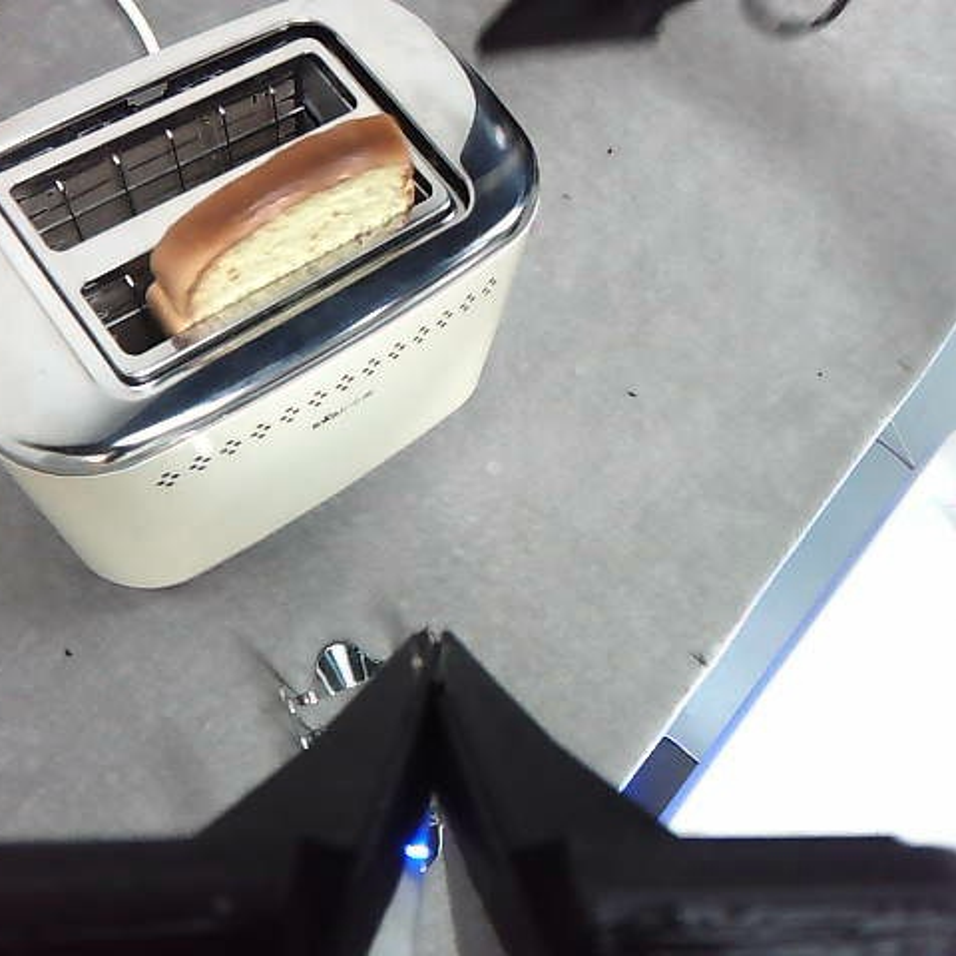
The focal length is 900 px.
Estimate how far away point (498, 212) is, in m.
0.37
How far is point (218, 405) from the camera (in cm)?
32.5
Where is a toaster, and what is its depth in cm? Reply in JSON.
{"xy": [166, 449], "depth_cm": 32.3}
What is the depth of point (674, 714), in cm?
47.8
